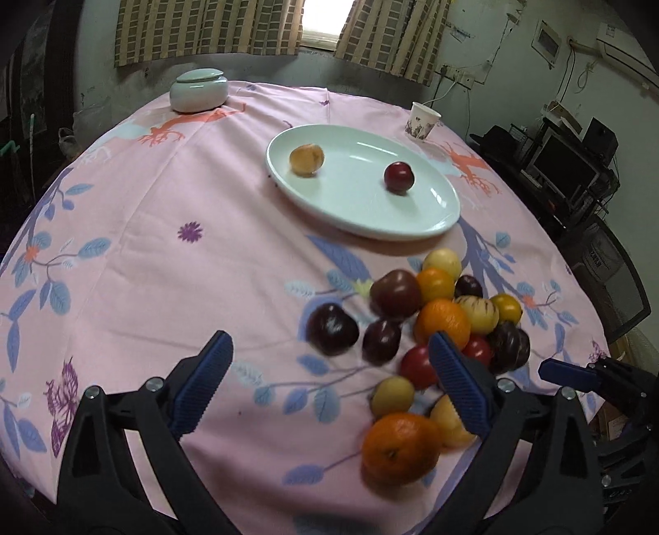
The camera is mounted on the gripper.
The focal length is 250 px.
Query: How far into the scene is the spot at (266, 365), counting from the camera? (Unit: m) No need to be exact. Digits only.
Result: 0.15
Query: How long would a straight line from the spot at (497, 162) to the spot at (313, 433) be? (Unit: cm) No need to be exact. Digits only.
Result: 140
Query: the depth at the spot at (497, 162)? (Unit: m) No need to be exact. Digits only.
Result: 1.03
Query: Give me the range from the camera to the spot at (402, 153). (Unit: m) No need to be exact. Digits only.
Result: 0.38
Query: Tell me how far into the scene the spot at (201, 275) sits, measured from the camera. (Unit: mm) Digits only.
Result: 185
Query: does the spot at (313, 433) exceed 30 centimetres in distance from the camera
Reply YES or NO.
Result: NO.
